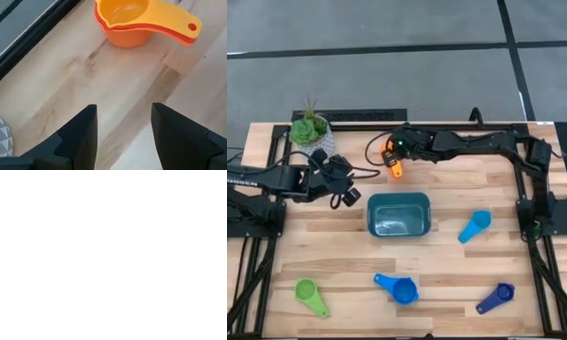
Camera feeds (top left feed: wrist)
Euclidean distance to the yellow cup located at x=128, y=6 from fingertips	25 cm.
